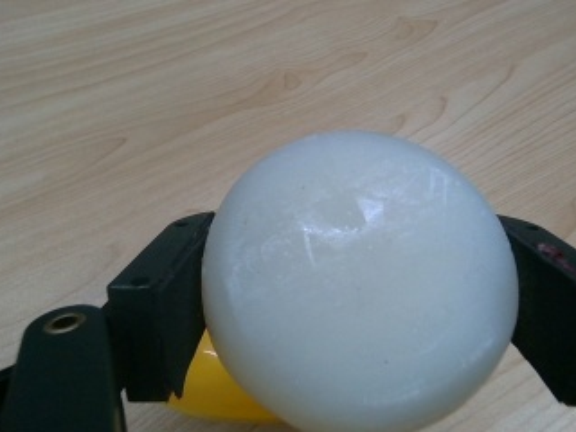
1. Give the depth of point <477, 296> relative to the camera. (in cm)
The depth is 7.1 centimetres.
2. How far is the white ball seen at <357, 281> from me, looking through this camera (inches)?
Roughly 2.8 inches from the viewpoint.
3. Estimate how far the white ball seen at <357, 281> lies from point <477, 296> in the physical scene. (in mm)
Roughly 23 millimetres in a straight line.
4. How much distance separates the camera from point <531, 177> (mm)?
It's roughly 216 millimetres from the lens.
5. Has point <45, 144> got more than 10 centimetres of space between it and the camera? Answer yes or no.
Yes.
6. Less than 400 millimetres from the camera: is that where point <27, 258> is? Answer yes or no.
Yes.
